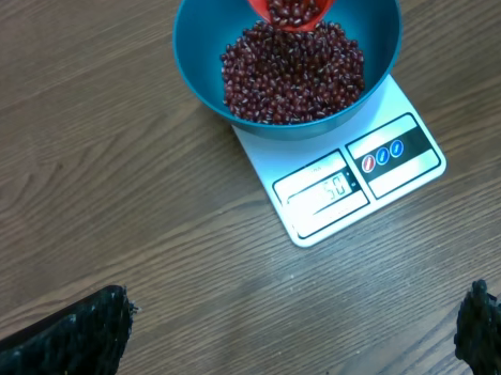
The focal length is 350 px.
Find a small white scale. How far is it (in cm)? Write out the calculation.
Location: (333, 175)
Edge pixels: (266, 191), (416, 111)
Size in the image = sqrt((416 - 266)^2 + (191 - 111)^2) = 170 px
Physical size ≈ 15.1 cm
Depth = focal length * physical size / size in the image = 350 * 15.1 / 170 = 31.1 cm
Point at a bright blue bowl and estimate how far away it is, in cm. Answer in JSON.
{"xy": [216, 13], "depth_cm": 29.3}
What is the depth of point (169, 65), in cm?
37.2
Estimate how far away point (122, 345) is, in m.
0.093
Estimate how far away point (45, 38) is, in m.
0.396
